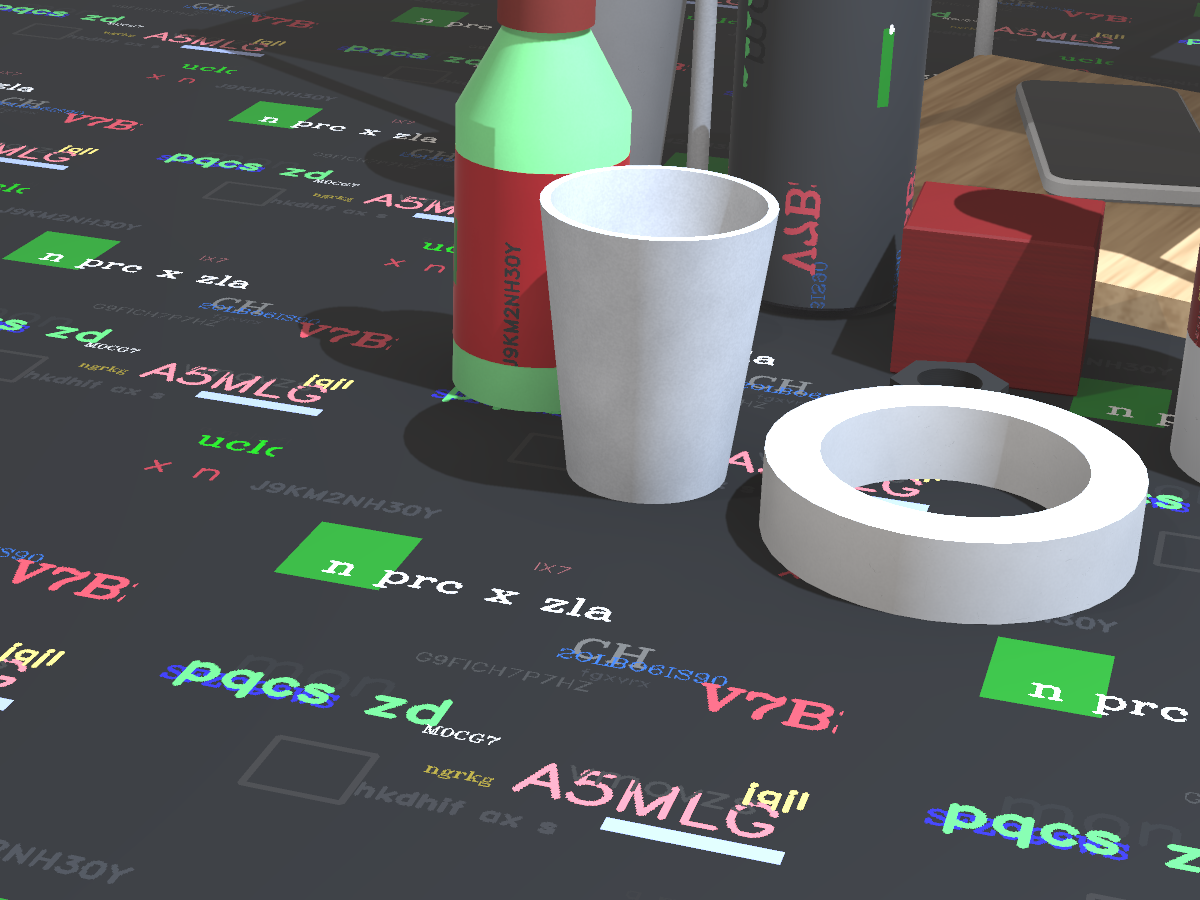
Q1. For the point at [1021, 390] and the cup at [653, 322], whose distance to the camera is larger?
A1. The point at [1021, 390].

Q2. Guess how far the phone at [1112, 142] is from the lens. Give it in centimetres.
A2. 97.1 cm.

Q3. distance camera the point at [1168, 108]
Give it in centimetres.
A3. 102.1 cm.

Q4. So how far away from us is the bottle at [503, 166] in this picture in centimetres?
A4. 71.9 cm.

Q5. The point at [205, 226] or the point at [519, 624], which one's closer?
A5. The point at [519, 624].

